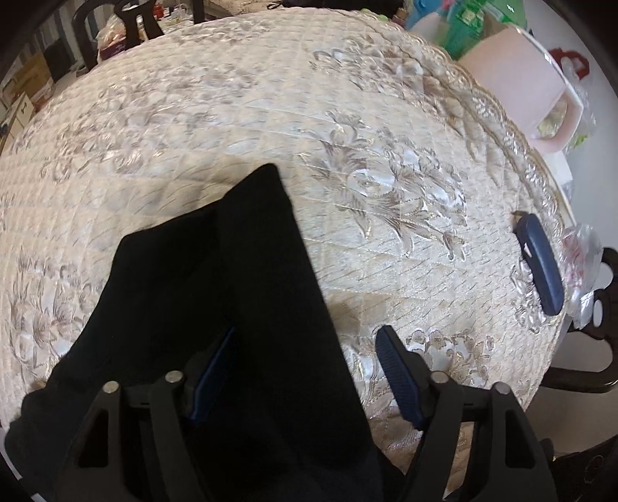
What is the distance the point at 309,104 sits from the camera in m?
0.185

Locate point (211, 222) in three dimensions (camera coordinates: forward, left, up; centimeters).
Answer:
(13.3, 5.6, 2.6)

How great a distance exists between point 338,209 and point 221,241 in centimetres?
8.2

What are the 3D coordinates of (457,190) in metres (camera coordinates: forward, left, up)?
(0.197, -0.155, 0.077)

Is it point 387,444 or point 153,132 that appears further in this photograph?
point 153,132

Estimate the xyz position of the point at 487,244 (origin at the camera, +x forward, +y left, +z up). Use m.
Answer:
(0.189, -0.186, 0.022)

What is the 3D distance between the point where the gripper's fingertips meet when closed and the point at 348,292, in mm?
39

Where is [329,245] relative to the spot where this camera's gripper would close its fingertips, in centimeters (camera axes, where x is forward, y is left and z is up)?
(2.4, -1.6, 4.8)

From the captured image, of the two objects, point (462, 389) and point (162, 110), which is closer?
point (462, 389)

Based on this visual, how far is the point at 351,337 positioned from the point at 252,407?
0.242ft

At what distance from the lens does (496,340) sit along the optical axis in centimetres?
16.6

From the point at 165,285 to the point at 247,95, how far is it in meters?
0.182

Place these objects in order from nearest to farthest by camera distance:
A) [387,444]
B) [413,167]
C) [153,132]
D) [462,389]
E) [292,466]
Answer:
[462,389]
[292,466]
[387,444]
[153,132]
[413,167]

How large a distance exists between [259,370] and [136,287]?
80 mm

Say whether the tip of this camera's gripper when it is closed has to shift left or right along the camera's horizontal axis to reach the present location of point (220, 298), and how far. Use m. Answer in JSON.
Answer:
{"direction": "left", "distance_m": 0.045}

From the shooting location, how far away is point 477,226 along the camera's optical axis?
7.54 inches

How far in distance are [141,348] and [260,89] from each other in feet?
0.761

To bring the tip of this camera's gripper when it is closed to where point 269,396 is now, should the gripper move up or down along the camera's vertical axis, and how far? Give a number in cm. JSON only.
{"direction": "down", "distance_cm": 3.1}

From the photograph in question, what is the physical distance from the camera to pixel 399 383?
0.079 metres

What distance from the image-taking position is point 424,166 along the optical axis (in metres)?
0.193

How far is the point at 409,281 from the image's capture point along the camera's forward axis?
16.0 cm

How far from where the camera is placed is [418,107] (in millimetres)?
222

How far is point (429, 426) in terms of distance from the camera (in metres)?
0.049

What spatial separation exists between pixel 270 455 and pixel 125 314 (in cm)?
10.8

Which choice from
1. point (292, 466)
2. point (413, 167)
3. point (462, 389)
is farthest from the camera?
point (413, 167)

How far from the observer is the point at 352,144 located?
0.181 meters

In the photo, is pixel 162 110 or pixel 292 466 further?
pixel 162 110
